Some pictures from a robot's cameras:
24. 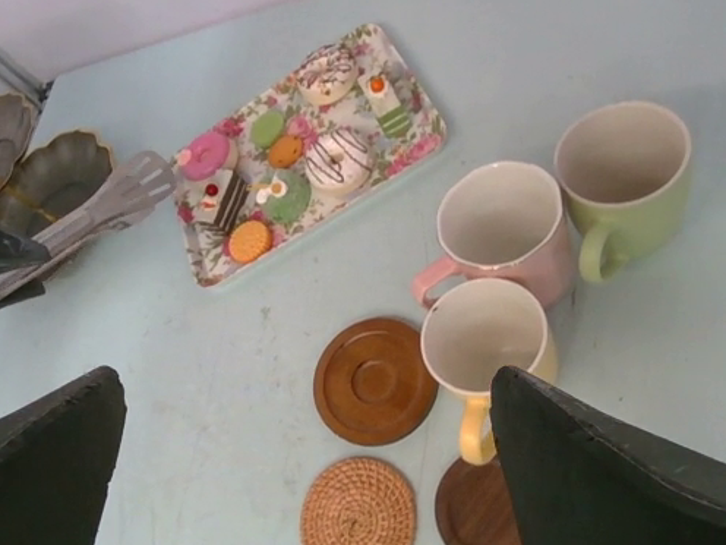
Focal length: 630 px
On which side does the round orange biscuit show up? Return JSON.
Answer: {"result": "left"}
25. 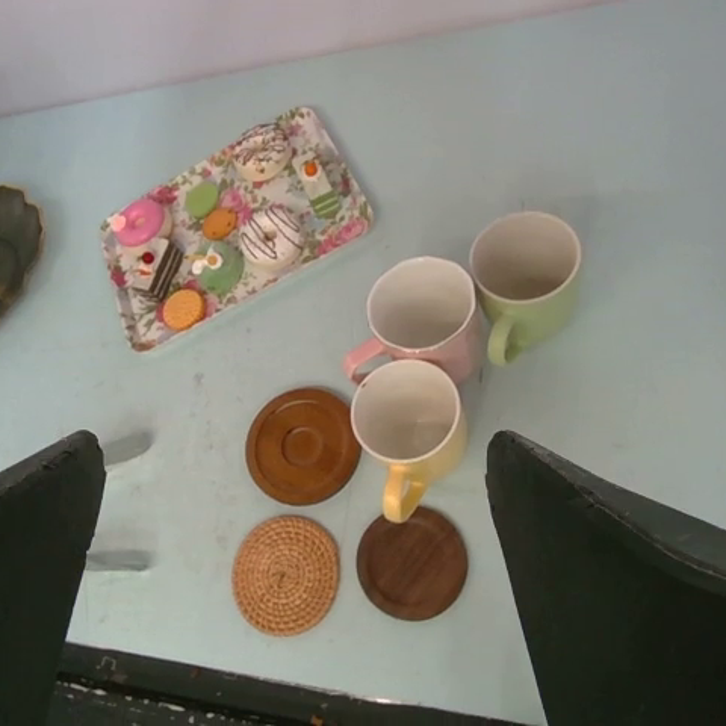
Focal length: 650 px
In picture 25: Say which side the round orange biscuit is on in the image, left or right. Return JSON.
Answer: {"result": "left"}
